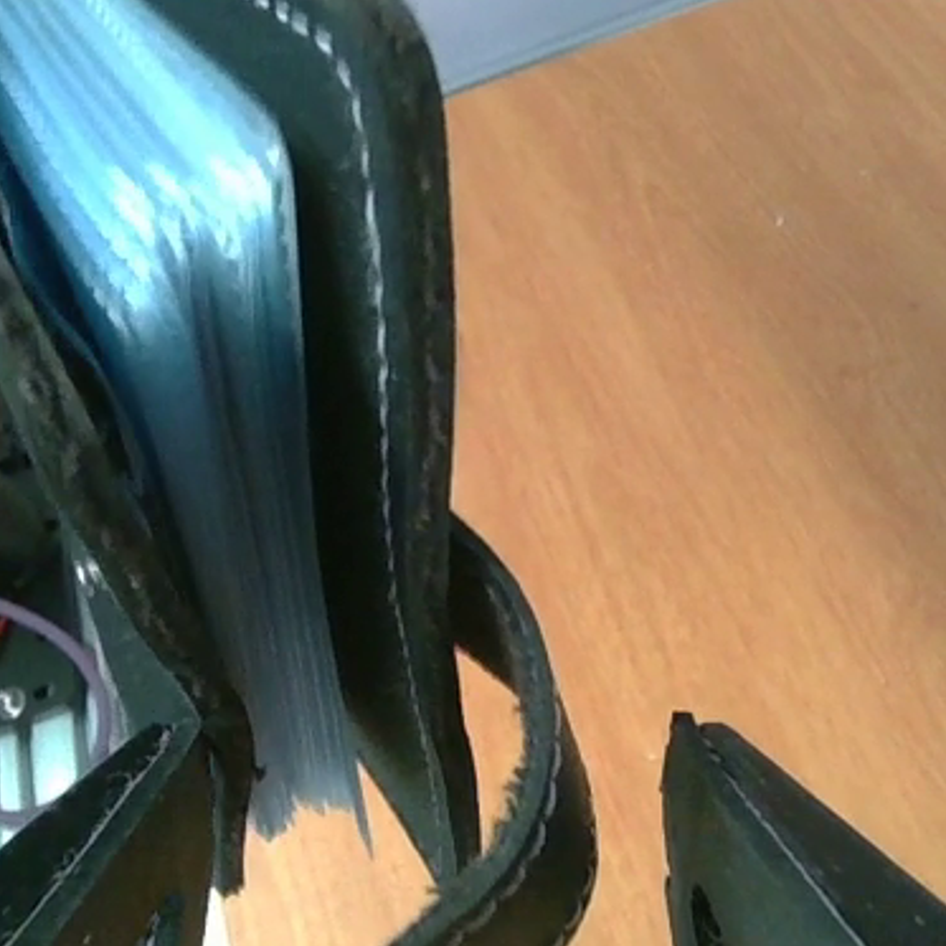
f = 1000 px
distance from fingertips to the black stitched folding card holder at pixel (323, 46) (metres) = 0.069
